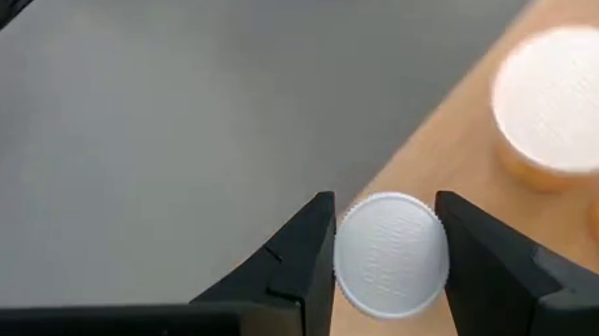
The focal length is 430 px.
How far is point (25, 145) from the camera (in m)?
0.34
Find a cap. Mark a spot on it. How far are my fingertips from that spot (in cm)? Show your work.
Where the fingertips would meet: pixel (397, 218), depth ≈ 10.9 cm
Cap: pixel (391, 245), depth ≈ 8.8 cm
Forward = object depth − fingertip depth = 8.8 − 10.9 = -2.1 cm
Right of the fingertips ≈ -0.3 cm
Down from the fingertips ≈ 0.2 cm
Distance = √(forward² + right² + down²) = √((-2.1)² + (-0.3)² + 0.2²) = 2.1 cm
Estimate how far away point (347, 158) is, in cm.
25.7
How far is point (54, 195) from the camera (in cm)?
31.4
